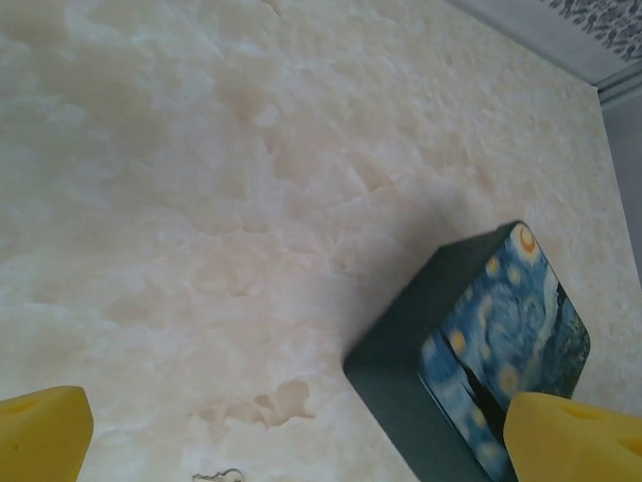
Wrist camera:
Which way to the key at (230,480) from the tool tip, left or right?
Relative to the gripper, the key at (230,480) is on the left.
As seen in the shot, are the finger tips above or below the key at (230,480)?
In the shot, the finger tips are above the key at (230,480).
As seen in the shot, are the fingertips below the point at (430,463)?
No.
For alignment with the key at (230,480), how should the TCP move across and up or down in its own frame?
The in-plane displacement from the gripper axis to the key at (230,480) amounts to 3.9 centimeters to the left and 15.1 centimeters down.
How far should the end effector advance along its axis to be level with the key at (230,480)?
Along the tool axis, the key at (230,480) sits beyond the tool tip by 9.2 centimeters.
